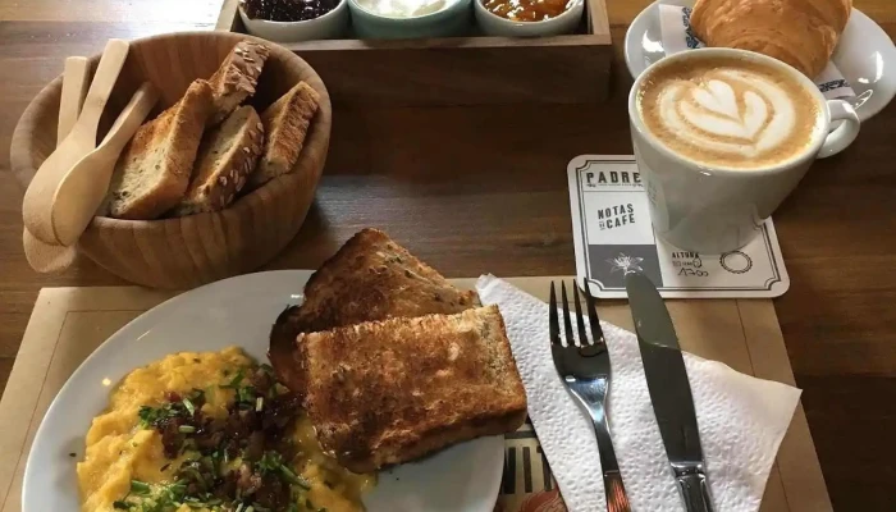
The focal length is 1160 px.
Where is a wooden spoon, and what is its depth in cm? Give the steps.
Position in the image: (65, 123)
Edges: (42, 272), (78, 56)
Size in the image = √((78 - 42)² + (272 - 56)²) = 219 px
Physical size ≈ 10.9 cm
Distance from the camera = focal length × physical size / size in the image = 1160 × 10.9 / 219 = 57.7 cm
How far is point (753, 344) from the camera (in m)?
0.56
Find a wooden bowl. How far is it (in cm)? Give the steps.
Position in the image: (192, 232)
Edges: (13, 137), (312, 191)
Size in the image = √((312 - 13)² + (191 - 137)²) = 304 px
Physical size ≈ 14.7 cm
Distance from the camera = focal length × physical size / size in the image = 1160 × 14.7 / 304 = 56.1 cm
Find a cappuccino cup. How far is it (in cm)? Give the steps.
Position in the image: (726, 141)
Edges: (647, 190), (816, 87)
Size in the image = √((816 - 647)² + (190 - 87)²) = 198 px
Physical size ≈ 9.7 cm
Distance from the camera = focal length × physical size / size in the image = 1160 × 9.7 / 198 = 56.8 cm
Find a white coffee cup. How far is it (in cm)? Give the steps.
Position in the image: (718, 187)
Edges: (652, 208), (851, 108)
Size in the image = √((851 - 652)² + (208 - 108)²) = 223 px
Physical size ≈ 10.8 cm
Distance from the camera = focal length × physical size / size in the image = 1160 × 10.8 / 223 = 56.2 cm
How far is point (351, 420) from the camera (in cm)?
50.0
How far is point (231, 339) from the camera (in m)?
0.55
